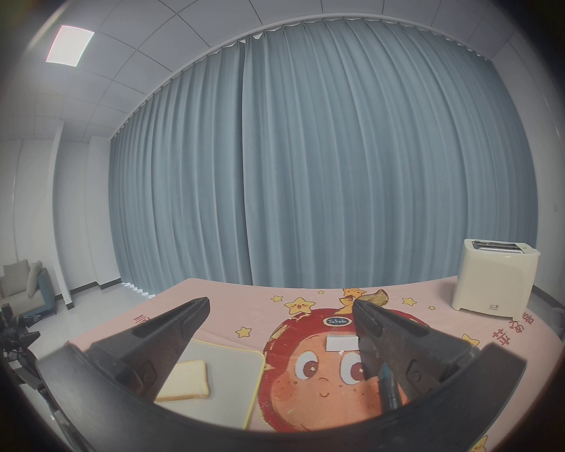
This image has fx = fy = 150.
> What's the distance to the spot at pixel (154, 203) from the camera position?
1.353 meters
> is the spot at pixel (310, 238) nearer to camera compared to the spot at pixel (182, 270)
Yes
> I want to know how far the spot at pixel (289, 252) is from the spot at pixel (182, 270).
1.138 meters
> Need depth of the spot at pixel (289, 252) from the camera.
1.022 meters
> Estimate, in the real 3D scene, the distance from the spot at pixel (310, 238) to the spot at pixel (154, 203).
1.649 meters
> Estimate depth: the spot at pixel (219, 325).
0.325 meters
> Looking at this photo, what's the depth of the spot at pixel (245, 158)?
0.970 meters
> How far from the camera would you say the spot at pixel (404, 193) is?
0.760 meters
